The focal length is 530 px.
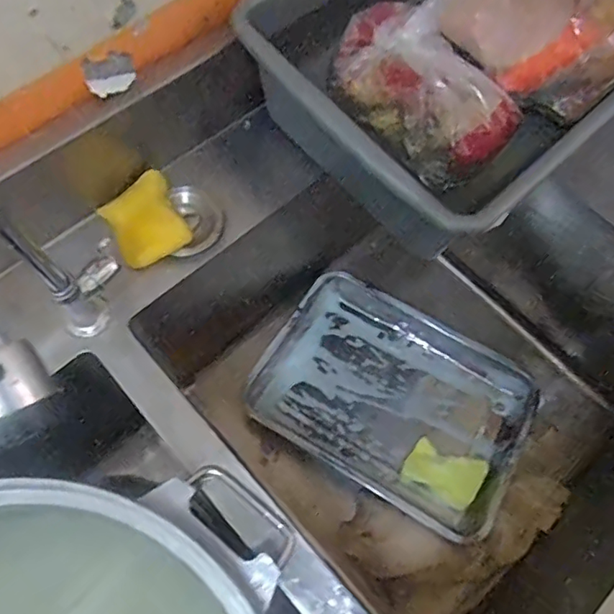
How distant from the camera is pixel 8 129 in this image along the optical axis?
495 millimetres

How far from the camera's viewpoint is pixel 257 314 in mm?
847

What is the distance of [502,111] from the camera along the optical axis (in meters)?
0.524

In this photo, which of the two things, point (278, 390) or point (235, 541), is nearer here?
point (235, 541)

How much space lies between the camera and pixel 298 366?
83.7cm

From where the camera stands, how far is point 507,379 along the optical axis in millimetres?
821

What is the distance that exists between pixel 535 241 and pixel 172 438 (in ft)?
1.845

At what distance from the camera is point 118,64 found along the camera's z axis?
0.510 m

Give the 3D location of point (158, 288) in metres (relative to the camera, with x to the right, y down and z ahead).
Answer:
(-0.161, -0.020, 0.579)

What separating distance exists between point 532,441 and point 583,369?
0.145 metres

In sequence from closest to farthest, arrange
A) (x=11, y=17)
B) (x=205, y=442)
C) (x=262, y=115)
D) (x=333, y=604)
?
(x=11, y=17) → (x=333, y=604) → (x=205, y=442) → (x=262, y=115)

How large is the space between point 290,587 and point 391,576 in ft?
0.956

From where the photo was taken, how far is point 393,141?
55.6 cm

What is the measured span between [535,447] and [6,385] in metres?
0.730

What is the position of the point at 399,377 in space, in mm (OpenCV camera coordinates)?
(146, 112, 845)

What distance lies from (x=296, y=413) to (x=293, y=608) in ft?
1.155

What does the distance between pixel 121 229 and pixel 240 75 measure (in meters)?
0.265

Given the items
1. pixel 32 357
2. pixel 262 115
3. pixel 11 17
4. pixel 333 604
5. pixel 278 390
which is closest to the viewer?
pixel 32 357

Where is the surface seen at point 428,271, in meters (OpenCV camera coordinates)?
(0.210, -0.061, 0.922)

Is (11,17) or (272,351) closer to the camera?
(11,17)

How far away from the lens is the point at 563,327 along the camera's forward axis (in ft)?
2.713

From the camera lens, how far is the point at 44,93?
0.489m

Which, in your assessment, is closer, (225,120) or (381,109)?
(381,109)
